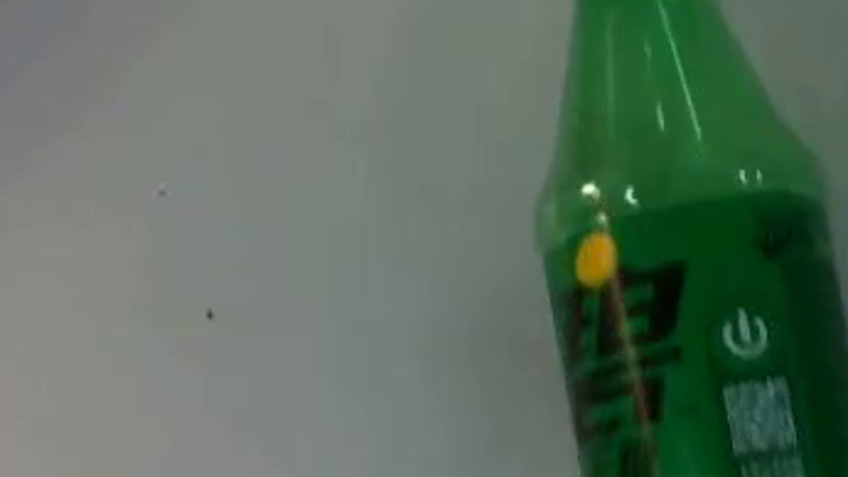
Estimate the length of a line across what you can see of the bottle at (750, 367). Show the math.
Real span ≈ 5.4 cm
Opposite edges: (572, 401), (847, 349)
Span in pixels = √((847 - 572)² + (401 - 349)²) = 280 px
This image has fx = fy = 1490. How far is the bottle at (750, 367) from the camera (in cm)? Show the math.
Distance = focal length · real span / span in pixels = 1490 · 5.4 / 280 = 28.7 cm
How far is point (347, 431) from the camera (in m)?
0.341
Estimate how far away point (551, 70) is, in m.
0.349
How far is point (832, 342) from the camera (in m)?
0.286
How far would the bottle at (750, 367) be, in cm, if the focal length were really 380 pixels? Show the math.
Distance = focal length · real span / span in pixels = 380 · 5.4 / 280 = 7.3 cm
